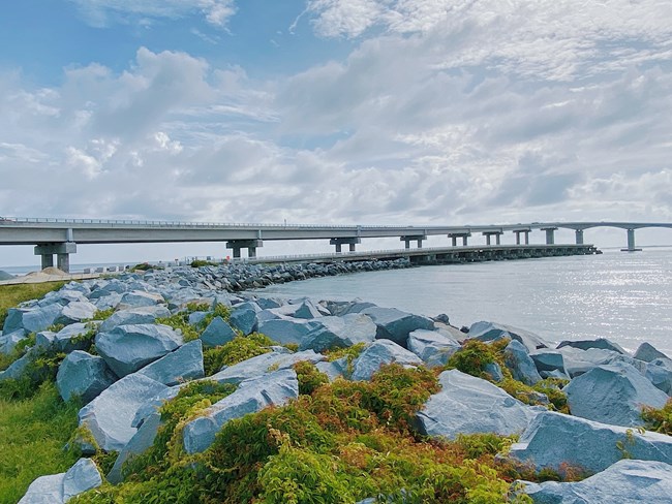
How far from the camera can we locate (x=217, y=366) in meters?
6.17

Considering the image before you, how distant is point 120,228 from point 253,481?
154 ft

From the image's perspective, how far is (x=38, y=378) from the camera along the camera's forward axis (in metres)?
7.13

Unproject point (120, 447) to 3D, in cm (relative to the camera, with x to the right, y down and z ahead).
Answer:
(-195, 177, 470)

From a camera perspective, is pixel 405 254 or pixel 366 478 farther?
pixel 405 254

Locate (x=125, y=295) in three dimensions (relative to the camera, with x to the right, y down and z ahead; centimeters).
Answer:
(-461, 96, 1141)

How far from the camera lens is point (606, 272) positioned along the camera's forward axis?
41594 mm

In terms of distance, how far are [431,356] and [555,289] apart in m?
21.6

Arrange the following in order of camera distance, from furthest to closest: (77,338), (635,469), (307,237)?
(307,237), (77,338), (635,469)

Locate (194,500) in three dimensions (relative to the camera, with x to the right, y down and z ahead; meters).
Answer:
(-0.84, 1.48, 3.11)

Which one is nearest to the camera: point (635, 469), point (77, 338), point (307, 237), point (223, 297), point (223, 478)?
point (635, 469)

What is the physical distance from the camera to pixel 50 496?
3.44 metres

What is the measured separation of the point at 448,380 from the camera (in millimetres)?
4480

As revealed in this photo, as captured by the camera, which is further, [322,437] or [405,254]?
[405,254]

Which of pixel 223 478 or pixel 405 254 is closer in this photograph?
pixel 223 478

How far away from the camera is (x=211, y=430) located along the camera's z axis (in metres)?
3.38

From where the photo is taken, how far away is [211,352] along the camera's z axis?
641 centimetres

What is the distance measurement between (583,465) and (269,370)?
2.85 meters

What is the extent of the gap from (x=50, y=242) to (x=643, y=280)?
4214 centimetres

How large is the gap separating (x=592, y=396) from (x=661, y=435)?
54.5 inches

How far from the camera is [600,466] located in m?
2.86

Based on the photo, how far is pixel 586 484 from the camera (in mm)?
2416

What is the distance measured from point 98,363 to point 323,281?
103ft
